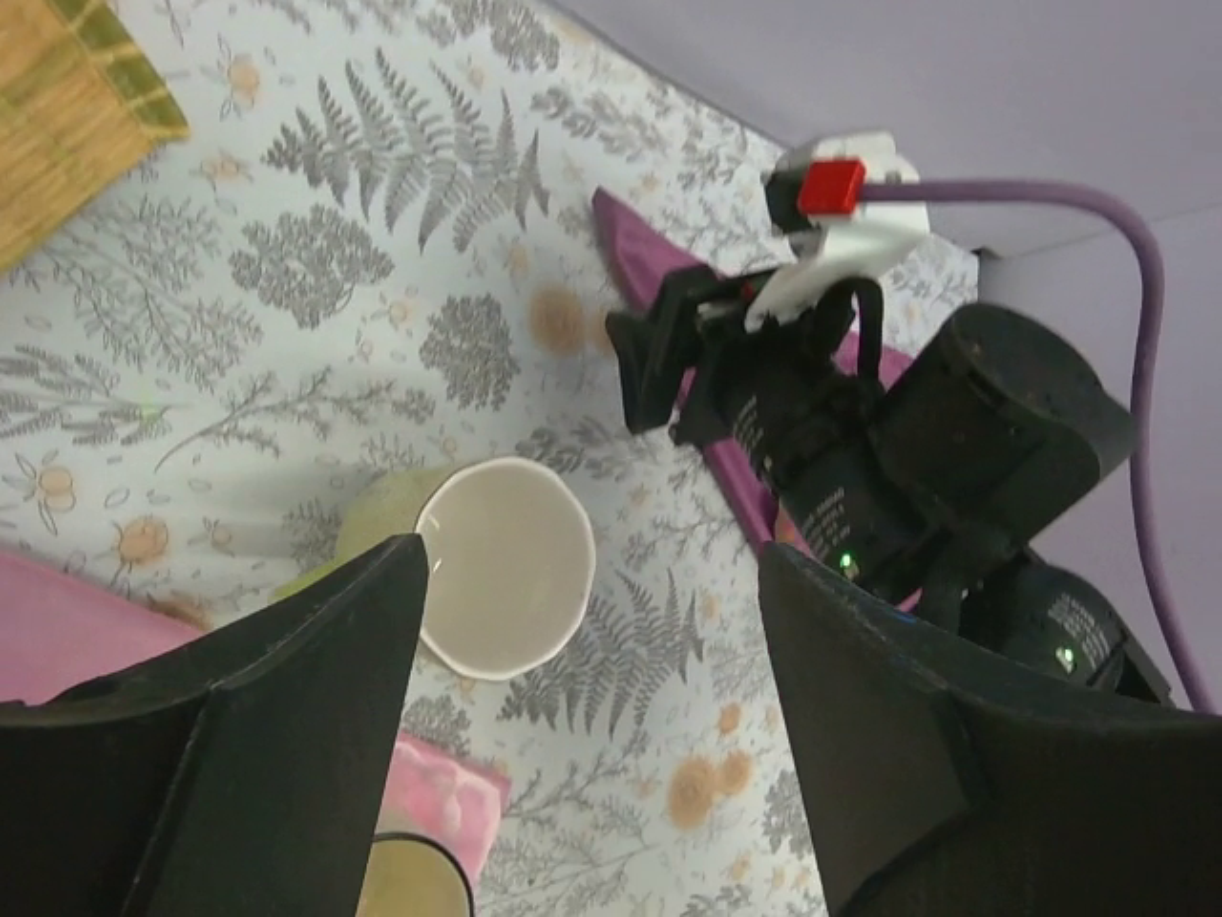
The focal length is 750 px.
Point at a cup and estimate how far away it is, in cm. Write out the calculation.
Location: (506, 533)
Edges: (352, 506), (585, 605)
Size in pixels = sqrt((585 - 352)^2 + (605 - 506)^2) = 253 px
True size: about 11.2 cm
Depth = focal length * true size / size in pixels = 750 * 11.2 / 253 = 33.2 cm
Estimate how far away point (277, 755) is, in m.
0.084
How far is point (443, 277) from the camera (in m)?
0.392
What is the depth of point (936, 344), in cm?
24.5
